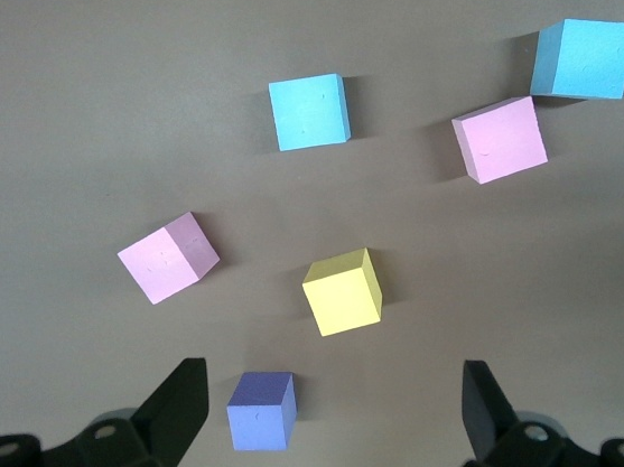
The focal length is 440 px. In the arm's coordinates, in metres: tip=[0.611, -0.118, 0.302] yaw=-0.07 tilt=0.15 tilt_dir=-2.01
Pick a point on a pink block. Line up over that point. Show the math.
Pink block: at (499, 137)
Where the gripper would land: (367, 215)
Gap right in the picture ~ 0.120 m
Gap up in the picture ~ 0.082 m
Picture right, in the arm's axes = (cos(yaw), sin(yaw)) = (cos(-0.07), sin(-0.07)) = (0.998, -0.070)
Picture up, in the arm's axes = (-sin(yaw), cos(yaw)) = (0.070, 0.998)
Move = gap right * picture right + gap up * picture up = 0.120 * (0.998, -0.070) + 0.082 * (0.070, 0.998) = (0.126, 0.073) m
New position = tip + move = (0.611, -0.118) + (0.126, 0.073) = (0.737, -0.045) m
Distance to move = sqrt(0.126**2 + 0.073**2) = 0.146 m
Lined up before moving (within 0.02 m)? 0.146 >= 0.02, so no
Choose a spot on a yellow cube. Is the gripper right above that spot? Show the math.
Yellow cube: at (342, 289)
Where the gripper would land: (367, 215)
Gap right in the picture ~ -0.023 m
Gap up in the picture ~ -0.061 m
Picture right, in the arm's axes = (cos(yaw), sin(yaw)) = (cos(-0.07), sin(-0.07)) = (0.998, -0.070)
Picture up, in the arm's axes = (-sin(yaw), cos(yaw)) = (0.070, 0.998)
Move = gap right * picture right + gap up * picture up = -0.023 * (0.998, -0.070) + (-0.061) * (0.070, 0.998) = (-0.027, -0.059) m
New position = tip + move = (0.611, -0.118) + (-0.027, -0.059) = (0.584, -0.177) m
Distance to move = sqrt((-0.027)**2 + (-0.059)**2) = 0.065 m
Lined up (within 0.02 m)? 0.065 >= 0.02, so no
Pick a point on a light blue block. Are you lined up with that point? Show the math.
Light blue block: at (584, 56)
Where the gripper would land: (367, 215)
Gap right in the picture ~ 0.186 m
Gap up in the picture ~ 0.146 m
Picture right, in the arm's axes = (cos(yaw), sin(yaw)) = (cos(-0.07), sin(-0.07)) = (0.998, -0.070)
Picture up, in the arm's axes = (-sin(yaw), cos(yaw)) = (0.070, 0.998)
Move = gap right * picture right + gap up * picture up = 0.186 * (0.998, -0.070) + 0.146 * (0.070, 0.998) = (0.196, 0.133) m
New position = tip + move = (0.611, -0.118) + (0.196, 0.133) = (0.807, 0.015) m
Distance to move = sqrt(0.196**2 + 0.133**2) = 0.237 m
Lined up (within 0.02 m)? 0.237 >= 0.02, so no
